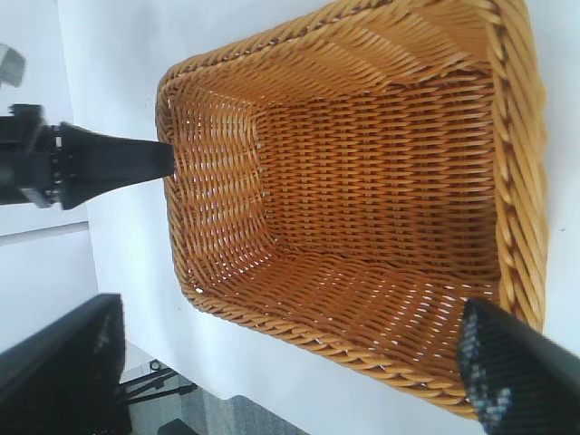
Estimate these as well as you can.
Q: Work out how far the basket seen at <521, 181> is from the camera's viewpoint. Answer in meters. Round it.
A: 0.16
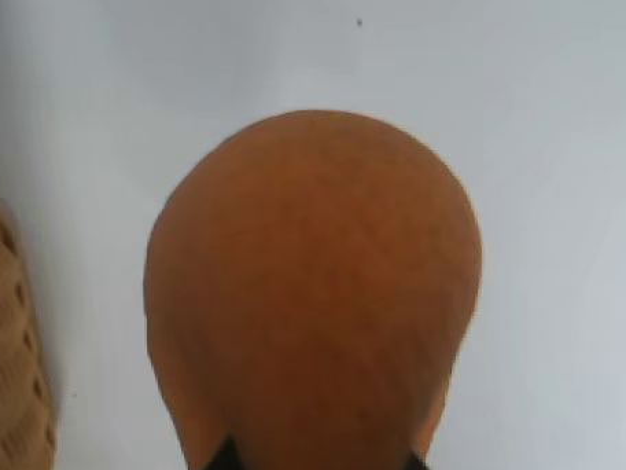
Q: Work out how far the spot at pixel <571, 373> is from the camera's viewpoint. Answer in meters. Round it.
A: 0.29
